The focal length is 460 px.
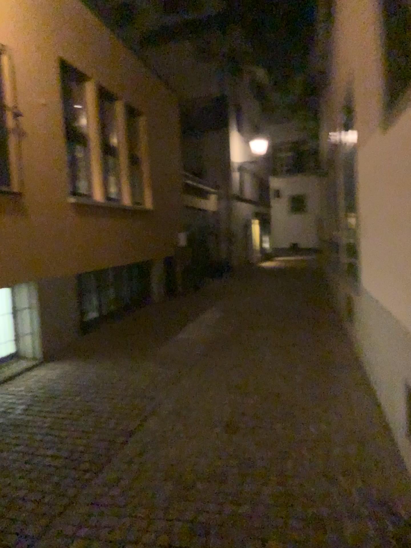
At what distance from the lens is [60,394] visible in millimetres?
4543

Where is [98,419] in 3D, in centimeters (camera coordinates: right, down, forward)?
(-91, 130, 394)

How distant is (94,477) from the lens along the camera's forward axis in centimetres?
302

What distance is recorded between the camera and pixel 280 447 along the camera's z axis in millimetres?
3219

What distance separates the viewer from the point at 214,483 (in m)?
2.82

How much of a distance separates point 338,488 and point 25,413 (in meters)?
2.75

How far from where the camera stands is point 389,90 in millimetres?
3139

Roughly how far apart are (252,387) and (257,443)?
1.19 m

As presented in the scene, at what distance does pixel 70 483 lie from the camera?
2955 millimetres

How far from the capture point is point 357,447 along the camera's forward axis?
10.3 feet

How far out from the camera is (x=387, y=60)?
312cm

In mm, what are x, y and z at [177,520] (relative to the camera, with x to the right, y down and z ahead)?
(-146, 1366, 2498)

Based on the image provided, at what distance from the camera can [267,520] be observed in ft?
7.95

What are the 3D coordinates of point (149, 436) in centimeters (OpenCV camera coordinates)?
(-42, 131, 357)
